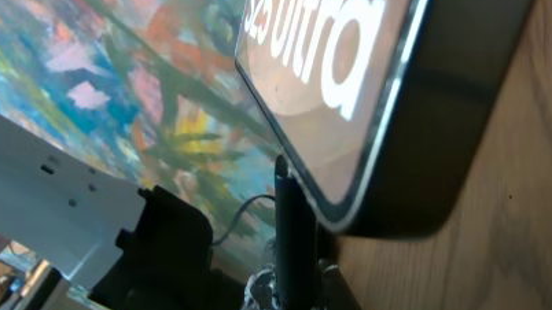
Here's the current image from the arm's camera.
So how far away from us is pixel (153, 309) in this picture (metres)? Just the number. 0.310
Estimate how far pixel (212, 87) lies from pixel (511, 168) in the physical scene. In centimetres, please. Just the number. 81.9
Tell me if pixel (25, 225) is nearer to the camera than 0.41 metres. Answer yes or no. Yes.
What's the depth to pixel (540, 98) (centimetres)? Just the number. 32.1
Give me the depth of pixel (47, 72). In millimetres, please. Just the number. 1199
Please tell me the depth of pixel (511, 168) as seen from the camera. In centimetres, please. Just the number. 30.4
